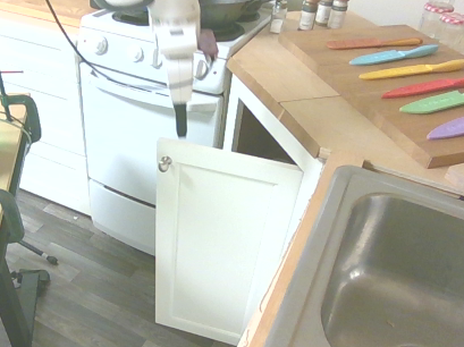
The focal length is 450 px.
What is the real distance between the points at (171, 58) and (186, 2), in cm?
9.1
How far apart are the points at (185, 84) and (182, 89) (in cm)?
1.0
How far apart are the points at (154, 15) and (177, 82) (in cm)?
11.7
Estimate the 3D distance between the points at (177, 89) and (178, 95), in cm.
1.2
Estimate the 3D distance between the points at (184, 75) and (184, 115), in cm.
10.8
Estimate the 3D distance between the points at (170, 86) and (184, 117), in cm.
10.0
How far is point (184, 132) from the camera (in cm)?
86.1
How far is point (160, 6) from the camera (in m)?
0.723
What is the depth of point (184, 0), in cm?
71.6
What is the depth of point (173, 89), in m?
0.746
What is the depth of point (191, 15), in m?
0.734
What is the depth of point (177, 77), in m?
0.735
